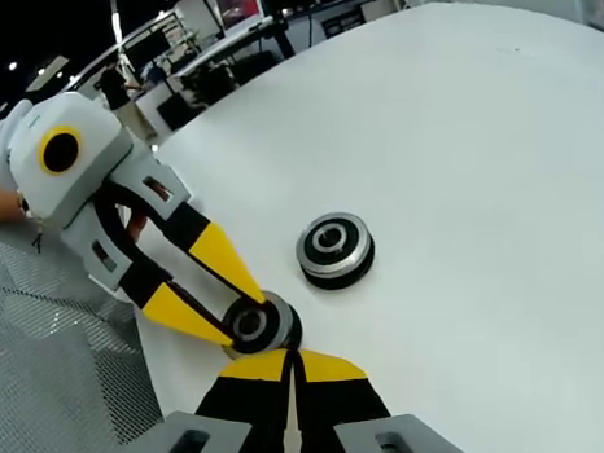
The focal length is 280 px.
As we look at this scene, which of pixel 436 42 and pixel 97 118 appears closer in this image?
pixel 97 118

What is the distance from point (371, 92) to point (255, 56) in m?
2.319

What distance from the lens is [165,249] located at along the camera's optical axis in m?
0.240

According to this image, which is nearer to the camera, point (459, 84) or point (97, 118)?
point (97, 118)

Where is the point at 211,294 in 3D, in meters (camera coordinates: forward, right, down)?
(0.181, -0.063, 0.048)

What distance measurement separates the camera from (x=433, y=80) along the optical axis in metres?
0.265

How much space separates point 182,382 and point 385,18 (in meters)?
0.934

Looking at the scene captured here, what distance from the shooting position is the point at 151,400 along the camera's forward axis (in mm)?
156

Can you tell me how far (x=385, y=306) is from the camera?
13.2cm

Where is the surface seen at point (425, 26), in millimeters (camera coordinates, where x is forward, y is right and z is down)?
(452, 286, -449)

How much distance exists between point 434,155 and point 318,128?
0.133 meters

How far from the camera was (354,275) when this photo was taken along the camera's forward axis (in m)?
0.141

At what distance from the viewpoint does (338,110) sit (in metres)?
0.287

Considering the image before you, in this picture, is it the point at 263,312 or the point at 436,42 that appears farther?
the point at 436,42

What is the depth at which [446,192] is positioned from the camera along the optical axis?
161mm

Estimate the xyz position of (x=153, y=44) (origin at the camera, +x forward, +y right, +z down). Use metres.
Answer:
(2.566, -1.895, -2.326)

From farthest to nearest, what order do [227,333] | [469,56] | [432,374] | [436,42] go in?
[436,42] > [469,56] > [227,333] > [432,374]

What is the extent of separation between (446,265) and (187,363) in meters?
0.165

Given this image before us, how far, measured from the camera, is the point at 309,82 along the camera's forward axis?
39.6 cm

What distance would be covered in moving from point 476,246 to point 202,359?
0.569 feet

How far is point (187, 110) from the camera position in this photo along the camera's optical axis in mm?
3288

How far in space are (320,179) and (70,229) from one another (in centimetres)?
18.9

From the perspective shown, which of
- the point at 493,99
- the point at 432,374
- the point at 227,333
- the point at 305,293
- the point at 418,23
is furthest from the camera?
the point at 418,23
